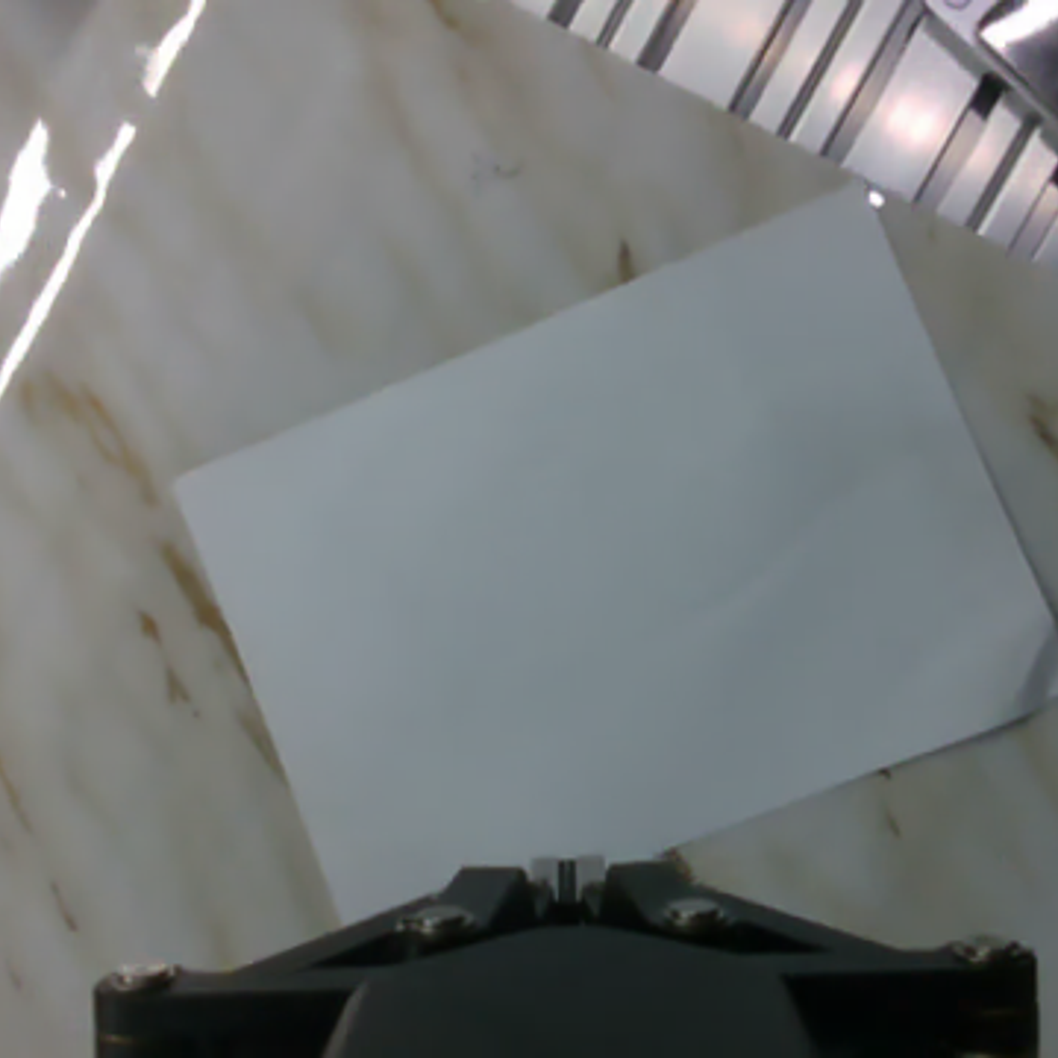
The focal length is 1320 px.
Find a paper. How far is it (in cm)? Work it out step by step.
Pixel: (624, 577)
Edge pixels: (269, 718), (968, 439)
Span in the image = √((968 − 269)² + (718 − 439)²) = 753 px
Physical span ≈ 29.3 cm
Depth = focal length × physical span / span in the image = 1320 × 29.3 / 753 = 51.4 cm
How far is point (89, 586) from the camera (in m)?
0.542
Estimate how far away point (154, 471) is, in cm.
53.9
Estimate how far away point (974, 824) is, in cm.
49.9
